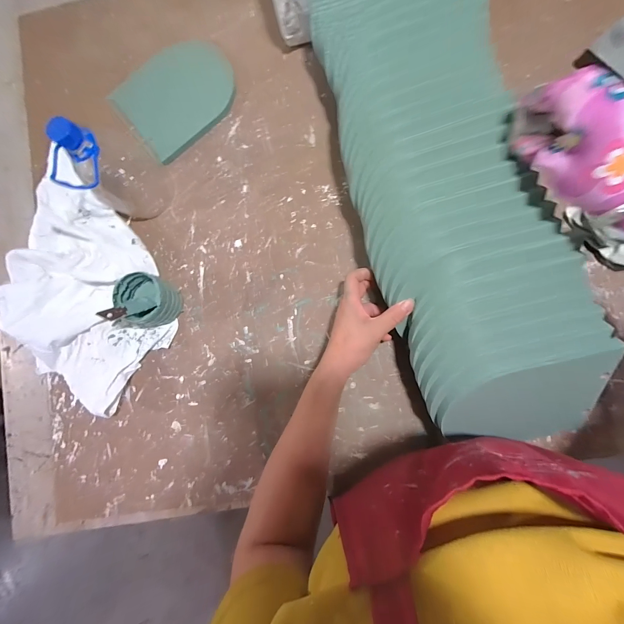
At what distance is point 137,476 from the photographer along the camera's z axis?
422 mm

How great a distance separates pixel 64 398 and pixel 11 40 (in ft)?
2.00

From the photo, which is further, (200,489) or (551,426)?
(200,489)

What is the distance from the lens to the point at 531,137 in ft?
0.88

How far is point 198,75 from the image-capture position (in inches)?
18.04

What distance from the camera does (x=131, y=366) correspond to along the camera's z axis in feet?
1.36

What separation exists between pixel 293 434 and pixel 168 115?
50.1 centimetres

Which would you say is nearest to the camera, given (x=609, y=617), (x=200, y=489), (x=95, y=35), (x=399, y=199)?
(x=609, y=617)

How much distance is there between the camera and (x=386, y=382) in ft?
1.28

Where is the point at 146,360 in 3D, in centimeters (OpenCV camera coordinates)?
(-24.5, 7.2, 42.8)

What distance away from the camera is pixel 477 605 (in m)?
0.16

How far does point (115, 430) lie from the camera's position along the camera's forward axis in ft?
1.40

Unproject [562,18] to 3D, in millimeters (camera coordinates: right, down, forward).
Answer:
(358, -420, 413)

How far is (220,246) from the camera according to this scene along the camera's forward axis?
1.409ft

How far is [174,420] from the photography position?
16.49 inches

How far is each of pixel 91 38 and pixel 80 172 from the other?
27.5cm

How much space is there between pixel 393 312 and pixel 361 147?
192 millimetres

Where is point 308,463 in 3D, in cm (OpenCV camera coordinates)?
(-0.4, 16.4, 31.4)

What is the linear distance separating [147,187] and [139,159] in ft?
0.13

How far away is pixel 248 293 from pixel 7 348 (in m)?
0.41

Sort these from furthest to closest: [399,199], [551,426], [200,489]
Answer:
1. [200,489]
2. [551,426]
3. [399,199]

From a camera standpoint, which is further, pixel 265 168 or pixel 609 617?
pixel 265 168
